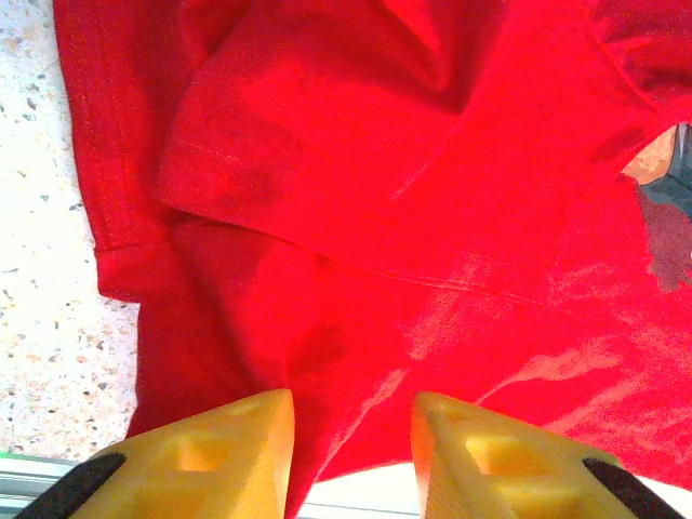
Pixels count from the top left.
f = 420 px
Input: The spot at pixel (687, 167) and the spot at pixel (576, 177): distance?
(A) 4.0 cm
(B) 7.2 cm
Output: B
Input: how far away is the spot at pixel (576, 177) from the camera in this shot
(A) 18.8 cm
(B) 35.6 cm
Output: A
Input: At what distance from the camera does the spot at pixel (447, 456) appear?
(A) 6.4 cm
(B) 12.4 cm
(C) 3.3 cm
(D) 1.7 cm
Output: A
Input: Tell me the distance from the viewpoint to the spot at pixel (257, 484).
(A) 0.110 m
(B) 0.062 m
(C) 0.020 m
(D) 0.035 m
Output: B
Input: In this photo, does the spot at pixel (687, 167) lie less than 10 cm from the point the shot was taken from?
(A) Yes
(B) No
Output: B
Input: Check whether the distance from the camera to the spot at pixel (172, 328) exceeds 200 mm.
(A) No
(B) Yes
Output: A
